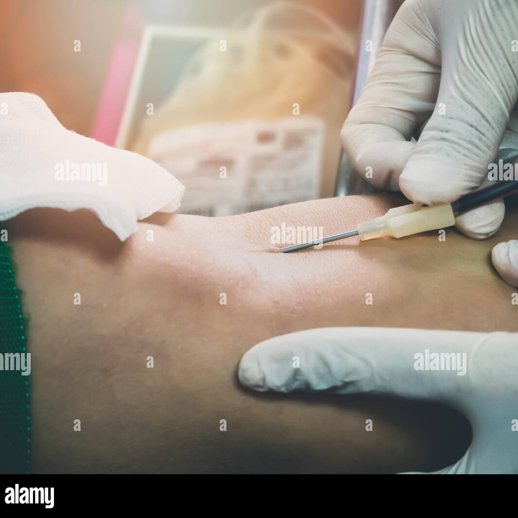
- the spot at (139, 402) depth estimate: 0.17 m
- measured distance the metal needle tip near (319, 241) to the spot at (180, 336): 0.05 m
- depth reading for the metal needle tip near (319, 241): 0.20 m
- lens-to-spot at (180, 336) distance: 0.17 m
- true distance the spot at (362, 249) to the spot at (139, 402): 0.08 m
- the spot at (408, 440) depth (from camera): 0.18 m
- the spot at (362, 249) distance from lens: 0.20 m
